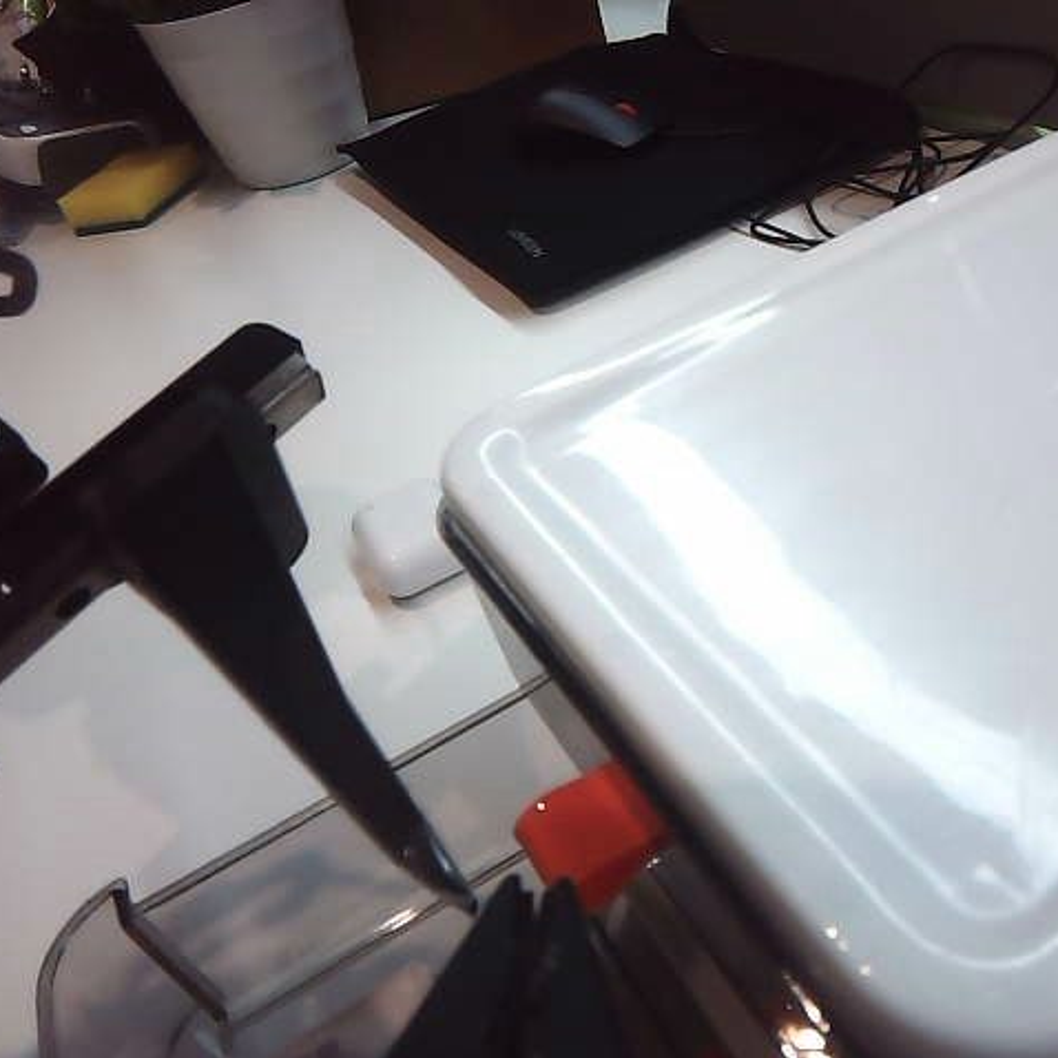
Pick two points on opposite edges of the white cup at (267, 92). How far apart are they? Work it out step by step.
True size ~ 13.2 cm
Edge pixels: (190, 110), (357, 72)
Size in the image = sqrt((357 - 190)**2 + (110 - 72)**2) = 171 px
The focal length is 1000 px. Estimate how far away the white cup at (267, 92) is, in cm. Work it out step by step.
Depth = focal length * true size / size in the image = 1000 * 13.2 / 171 = 77.2 cm
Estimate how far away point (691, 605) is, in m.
0.14
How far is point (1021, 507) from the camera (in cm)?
13.9
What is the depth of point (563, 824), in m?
0.15
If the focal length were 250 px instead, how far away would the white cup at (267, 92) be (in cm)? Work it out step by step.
Depth = focal length * true size / size in the image = 250 * 13.2 / 171 = 19.3 cm
